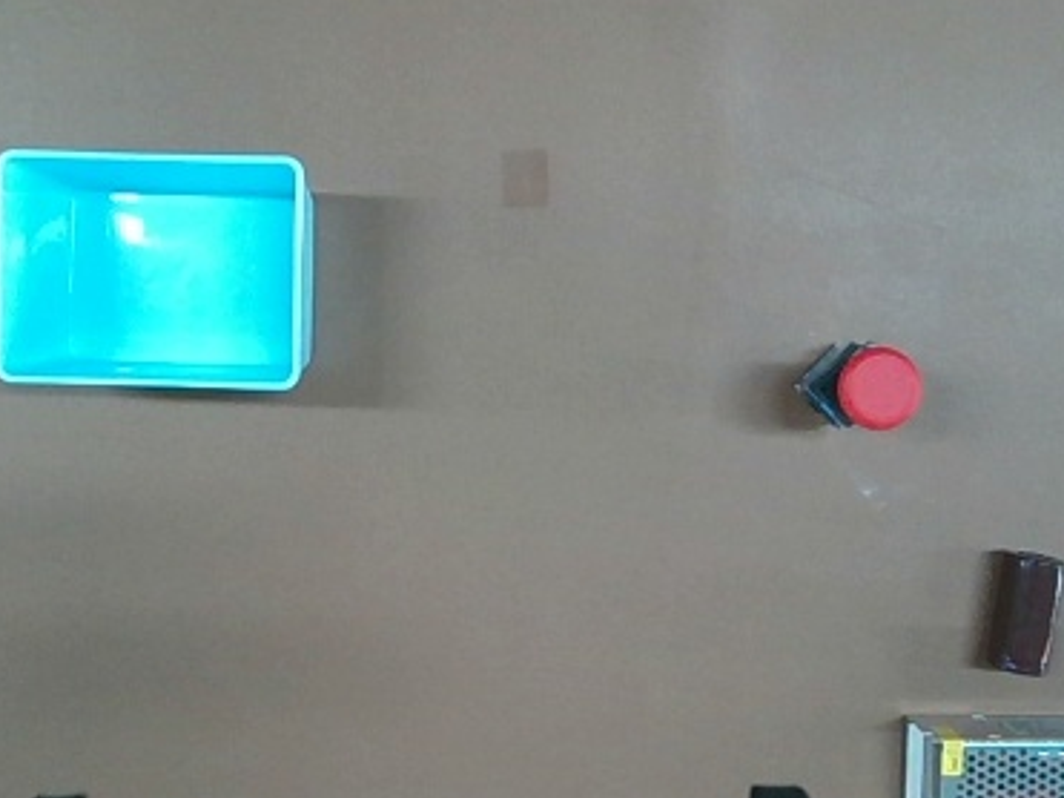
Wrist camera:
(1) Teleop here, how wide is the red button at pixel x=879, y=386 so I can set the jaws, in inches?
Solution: 1.5
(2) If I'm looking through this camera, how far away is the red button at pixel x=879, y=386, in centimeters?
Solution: 52.3
